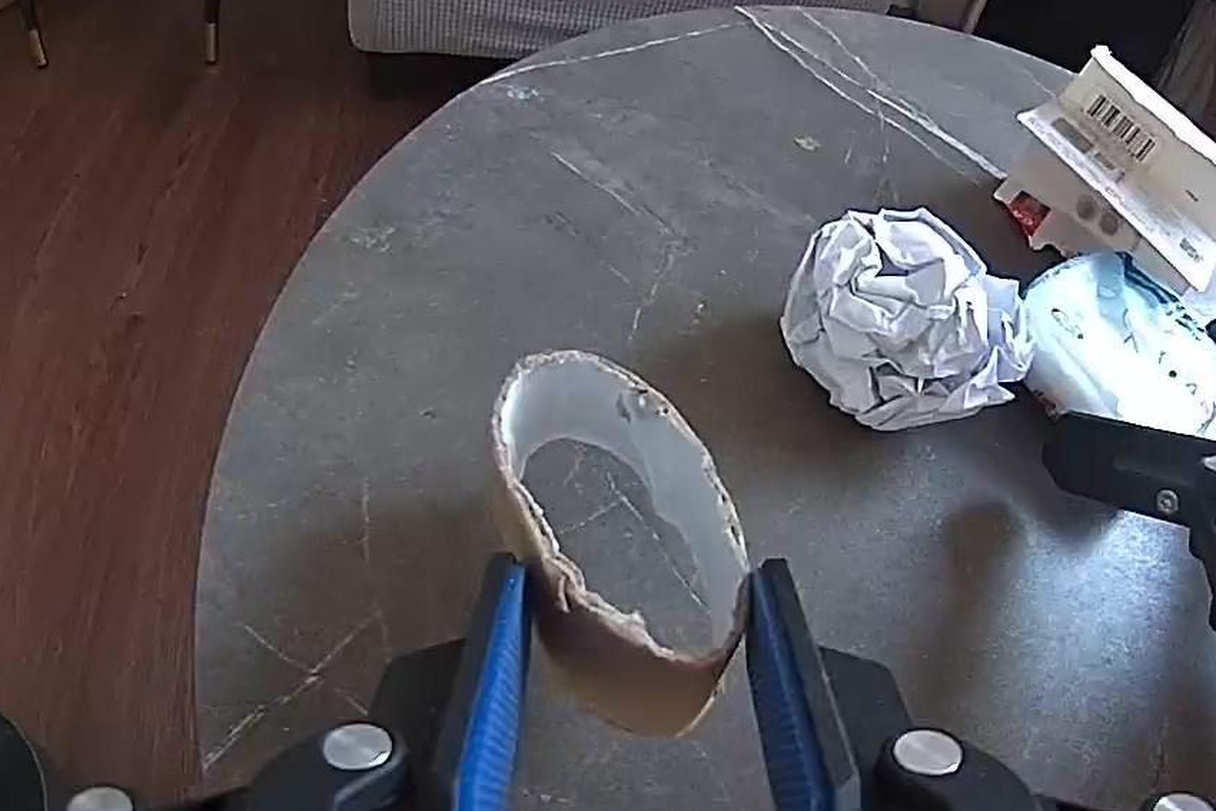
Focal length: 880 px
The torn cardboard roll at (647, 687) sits 11.3 centimeters from the camera.
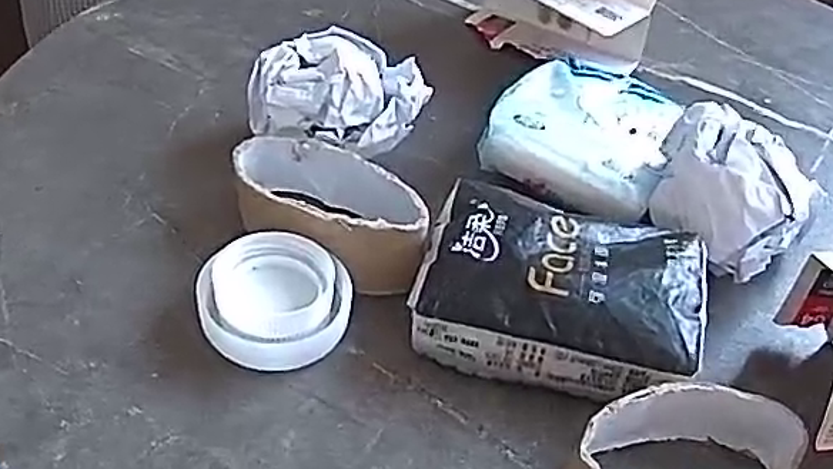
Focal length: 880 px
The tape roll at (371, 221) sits 25.6 centimeters from the camera.
